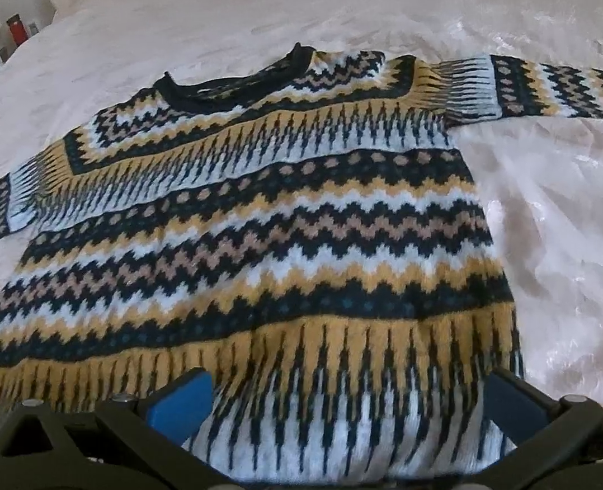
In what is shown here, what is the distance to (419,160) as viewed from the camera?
0.910 feet

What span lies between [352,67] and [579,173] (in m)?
0.242

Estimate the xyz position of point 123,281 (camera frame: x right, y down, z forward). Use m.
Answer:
(-0.122, 0.022, 0.268)

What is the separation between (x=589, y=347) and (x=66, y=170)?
0.474m

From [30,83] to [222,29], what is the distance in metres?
0.419

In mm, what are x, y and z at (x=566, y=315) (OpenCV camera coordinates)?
(138, 35, 186)

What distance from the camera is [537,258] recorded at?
8.31 inches

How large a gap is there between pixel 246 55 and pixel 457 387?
18.26 inches

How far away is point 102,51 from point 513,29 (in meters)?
0.666

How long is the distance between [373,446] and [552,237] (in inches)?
6.41

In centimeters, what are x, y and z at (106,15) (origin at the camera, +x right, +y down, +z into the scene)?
(-46.8, -53.9, 79.4)

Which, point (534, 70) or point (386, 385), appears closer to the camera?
point (386, 385)

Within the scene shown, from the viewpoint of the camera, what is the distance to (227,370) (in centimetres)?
20.8

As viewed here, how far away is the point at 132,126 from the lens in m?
0.419

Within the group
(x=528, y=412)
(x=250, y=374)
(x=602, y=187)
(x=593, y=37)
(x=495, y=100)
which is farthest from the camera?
(x=593, y=37)

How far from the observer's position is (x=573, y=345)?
17.4cm

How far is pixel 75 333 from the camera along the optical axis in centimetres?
24.9

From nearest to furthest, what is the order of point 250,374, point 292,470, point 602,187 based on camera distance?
point 292,470 → point 250,374 → point 602,187

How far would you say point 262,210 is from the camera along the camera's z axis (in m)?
0.278

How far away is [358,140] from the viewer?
0.307 meters

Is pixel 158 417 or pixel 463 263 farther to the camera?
pixel 463 263

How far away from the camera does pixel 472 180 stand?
0.854 ft

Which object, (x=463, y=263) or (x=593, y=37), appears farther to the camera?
(x=593, y=37)
